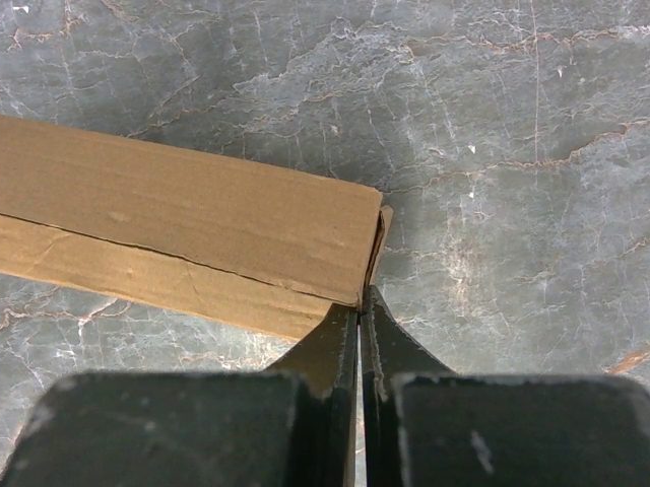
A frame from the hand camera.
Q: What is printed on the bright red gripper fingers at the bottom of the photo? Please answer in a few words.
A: The gripper fingers are black, not red.
Q: Find the distance between the point at 443,352 and the camera.
A: 23.8cm
Q: Which is the closer of the two, the box at 159,223 or the point at 69,315?
A: the box at 159,223
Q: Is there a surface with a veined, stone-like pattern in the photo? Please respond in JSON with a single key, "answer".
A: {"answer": "yes"}
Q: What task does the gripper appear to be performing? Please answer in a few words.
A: Gripping the end of a cardboard object.
